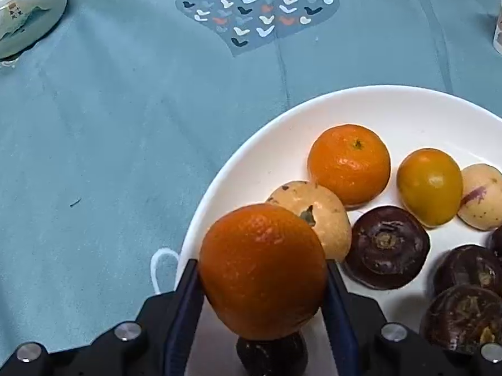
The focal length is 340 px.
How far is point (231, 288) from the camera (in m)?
0.096
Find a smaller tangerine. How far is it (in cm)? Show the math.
Pixel: (349, 163)
Endpoints: (317, 138), (385, 188)
Size in pixels = √((385 − 317)² + (188 − 138)²) = 84 px
Physical size ≈ 4.4 cm
Depth = focal length × physical size ÷ size in pixels = 340 × 4.4 ÷ 84 = 17.8 cm
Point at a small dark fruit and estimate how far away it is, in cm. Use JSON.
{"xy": [272, 364], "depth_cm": 12.4}
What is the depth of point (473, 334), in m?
0.096
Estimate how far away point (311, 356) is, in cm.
14.5
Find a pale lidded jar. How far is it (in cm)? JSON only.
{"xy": [15, 8], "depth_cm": 25.2}
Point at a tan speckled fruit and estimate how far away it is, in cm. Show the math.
Pixel: (318, 211)
Endpoints: (286, 183), (350, 244)
Size in pixels = √((350 − 286)² + (244 − 183)²) = 88 px
Physical size ≈ 4.1 cm
Depth = focal length × physical size ÷ size in pixels = 340 × 4.1 ÷ 88 = 15.8 cm
